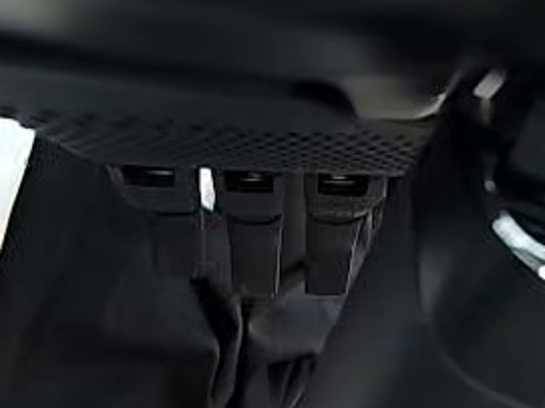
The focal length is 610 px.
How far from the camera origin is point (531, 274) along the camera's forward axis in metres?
0.059

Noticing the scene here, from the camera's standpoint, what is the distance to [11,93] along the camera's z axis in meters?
0.069

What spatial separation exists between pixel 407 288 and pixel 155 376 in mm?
177

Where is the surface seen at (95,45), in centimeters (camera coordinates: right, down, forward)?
(-1.6, -1.4, 6.1)

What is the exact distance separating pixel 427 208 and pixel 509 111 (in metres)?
0.013

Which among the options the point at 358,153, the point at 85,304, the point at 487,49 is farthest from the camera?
the point at 85,304

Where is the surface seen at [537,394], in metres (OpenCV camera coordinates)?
(0.028, 0.020, 0.061)

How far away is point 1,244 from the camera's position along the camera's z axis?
0.167 metres

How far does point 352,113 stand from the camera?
0.228 ft

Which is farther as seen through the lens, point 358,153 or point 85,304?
point 85,304

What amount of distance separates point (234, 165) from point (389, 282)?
2.9cm

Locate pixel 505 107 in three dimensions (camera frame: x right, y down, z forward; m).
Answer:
(0.025, -0.010, 0.064)

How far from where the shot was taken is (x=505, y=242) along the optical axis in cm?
6.1

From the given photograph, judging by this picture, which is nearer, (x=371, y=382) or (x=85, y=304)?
(x=371, y=382)

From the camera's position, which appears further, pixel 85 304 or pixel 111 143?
pixel 85 304

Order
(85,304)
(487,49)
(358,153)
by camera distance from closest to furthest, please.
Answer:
(487,49) < (358,153) < (85,304)

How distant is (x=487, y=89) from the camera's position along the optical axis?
6.5 cm

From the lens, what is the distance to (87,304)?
19.5 centimetres

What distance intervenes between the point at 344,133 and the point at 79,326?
0.485 ft

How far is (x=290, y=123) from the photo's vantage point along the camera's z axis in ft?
0.241

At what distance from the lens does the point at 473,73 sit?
0.061 m
